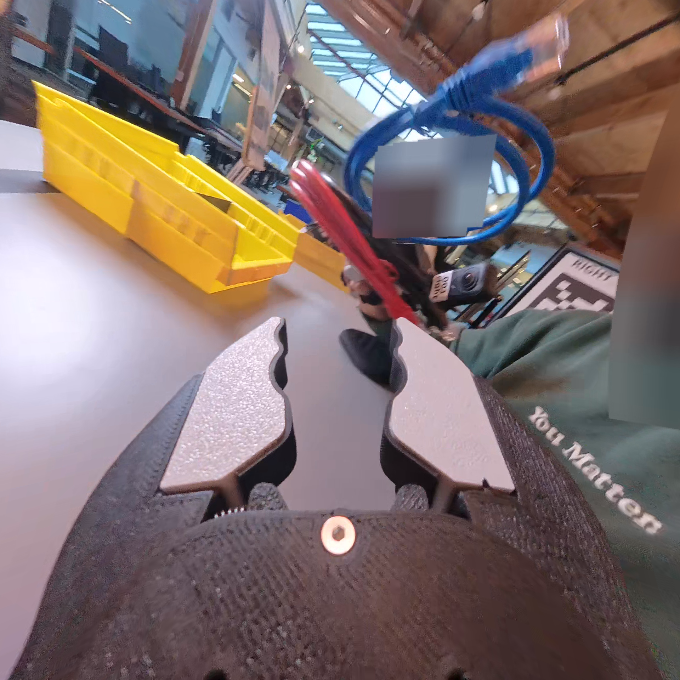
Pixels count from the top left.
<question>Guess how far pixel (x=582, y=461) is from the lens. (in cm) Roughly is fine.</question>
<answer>approx. 26cm</answer>
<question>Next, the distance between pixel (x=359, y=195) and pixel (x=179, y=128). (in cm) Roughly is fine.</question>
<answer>approx. 365cm</answer>
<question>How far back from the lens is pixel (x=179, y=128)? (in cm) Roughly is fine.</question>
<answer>approx. 280cm</answer>
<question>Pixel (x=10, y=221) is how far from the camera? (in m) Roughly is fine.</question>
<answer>approx. 0.27m</answer>
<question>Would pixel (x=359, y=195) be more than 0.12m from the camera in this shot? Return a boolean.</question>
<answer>true</answer>
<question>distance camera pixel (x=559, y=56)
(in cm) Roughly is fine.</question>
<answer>approx. 9cm</answer>
